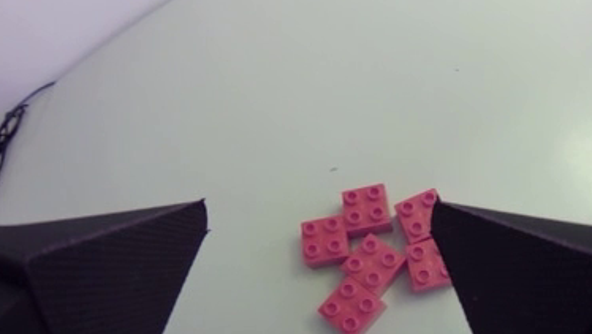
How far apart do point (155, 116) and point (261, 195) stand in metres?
0.20

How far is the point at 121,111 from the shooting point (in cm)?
45.0

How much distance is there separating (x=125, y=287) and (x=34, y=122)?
681mm

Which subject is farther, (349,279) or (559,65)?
(559,65)

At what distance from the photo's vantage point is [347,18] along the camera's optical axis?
0.39m

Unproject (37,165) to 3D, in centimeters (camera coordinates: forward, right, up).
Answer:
(47.2, -41.7, -1.4)

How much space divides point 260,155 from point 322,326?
0.16 m

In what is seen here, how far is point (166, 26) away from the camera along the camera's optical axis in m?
0.54

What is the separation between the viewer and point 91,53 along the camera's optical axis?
0.61 meters

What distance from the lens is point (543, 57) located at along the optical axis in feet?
0.88

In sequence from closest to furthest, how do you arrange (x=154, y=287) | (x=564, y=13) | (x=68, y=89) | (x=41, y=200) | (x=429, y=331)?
(x=154, y=287), (x=429, y=331), (x=564, y=13), (x=41, y=200), (x=68, y=89)

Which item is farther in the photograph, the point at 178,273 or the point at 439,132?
the point at 439,132

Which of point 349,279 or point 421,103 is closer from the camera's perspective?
point 349,279

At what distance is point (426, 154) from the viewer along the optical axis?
27.0cm

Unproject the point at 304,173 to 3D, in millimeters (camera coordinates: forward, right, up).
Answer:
(301, 7, -5)

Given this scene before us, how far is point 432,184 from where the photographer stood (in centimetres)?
25.7

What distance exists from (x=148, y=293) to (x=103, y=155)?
0.40 metres

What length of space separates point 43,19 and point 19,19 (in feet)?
0.17

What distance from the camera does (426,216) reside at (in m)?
0.23

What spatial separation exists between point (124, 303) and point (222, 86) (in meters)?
0.35

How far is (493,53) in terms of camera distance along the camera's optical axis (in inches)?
11.49

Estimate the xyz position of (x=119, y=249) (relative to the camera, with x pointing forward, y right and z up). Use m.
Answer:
(0.069, -0.037, -0.018)

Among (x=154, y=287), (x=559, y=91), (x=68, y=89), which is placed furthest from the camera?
(x=68, y=89)
